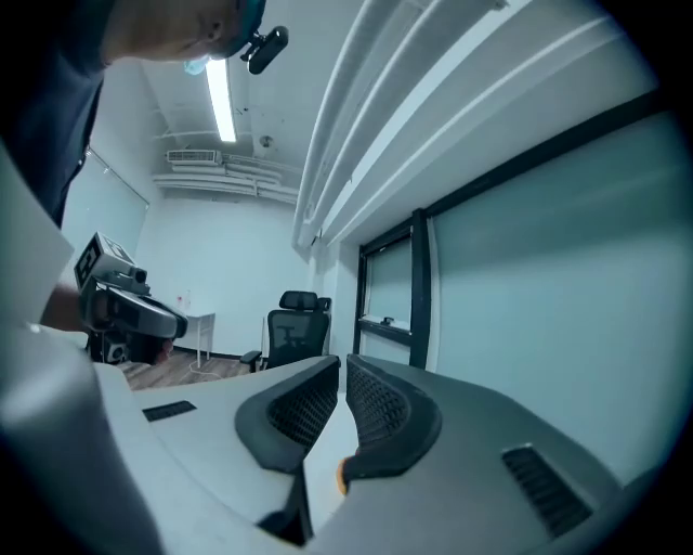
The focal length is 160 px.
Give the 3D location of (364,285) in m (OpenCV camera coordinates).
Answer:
(0.207, 0.133, 1.873)

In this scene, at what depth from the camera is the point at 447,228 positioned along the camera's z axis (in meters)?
0.946

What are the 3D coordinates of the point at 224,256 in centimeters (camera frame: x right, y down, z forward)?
(-201.1, -29.3, 233.6)

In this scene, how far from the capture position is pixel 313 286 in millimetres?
2381

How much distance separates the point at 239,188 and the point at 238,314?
2065mm

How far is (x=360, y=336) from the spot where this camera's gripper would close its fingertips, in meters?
1.826

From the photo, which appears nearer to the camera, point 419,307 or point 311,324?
point 419,307

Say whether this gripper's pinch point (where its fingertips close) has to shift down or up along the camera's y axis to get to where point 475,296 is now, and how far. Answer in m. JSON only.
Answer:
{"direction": "down", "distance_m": 0.065}

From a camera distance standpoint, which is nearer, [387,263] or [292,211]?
[387,263]

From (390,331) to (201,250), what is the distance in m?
3.030

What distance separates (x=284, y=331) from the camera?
129.6 cm

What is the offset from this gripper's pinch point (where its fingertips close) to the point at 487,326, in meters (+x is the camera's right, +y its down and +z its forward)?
(0.706, 0.208, 0.534)

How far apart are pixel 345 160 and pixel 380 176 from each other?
0.922 feet

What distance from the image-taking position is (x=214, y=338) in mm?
2085

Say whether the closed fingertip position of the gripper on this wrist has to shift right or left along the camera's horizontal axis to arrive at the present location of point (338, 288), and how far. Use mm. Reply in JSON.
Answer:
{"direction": "left", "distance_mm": 83}

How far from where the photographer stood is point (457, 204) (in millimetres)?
870

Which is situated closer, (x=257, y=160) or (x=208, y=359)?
(x=208, y=359)

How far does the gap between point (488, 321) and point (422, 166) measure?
854mm

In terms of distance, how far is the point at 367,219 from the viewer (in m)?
1.325

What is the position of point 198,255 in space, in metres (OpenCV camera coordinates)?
(-2.442, -0.312, 2.157)

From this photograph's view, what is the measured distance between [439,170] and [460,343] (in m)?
0.939

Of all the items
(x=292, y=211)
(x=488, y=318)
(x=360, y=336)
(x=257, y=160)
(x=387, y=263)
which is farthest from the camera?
(x=292, y=211)

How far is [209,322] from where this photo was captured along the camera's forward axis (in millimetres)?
2084

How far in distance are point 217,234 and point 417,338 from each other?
124.88 inches

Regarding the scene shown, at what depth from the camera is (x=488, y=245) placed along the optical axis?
0.681 m

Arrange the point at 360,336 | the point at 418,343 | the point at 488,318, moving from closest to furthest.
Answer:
the point at 488,318
the point at 418,343
the point at 360,336

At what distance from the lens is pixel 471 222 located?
0.782 meters
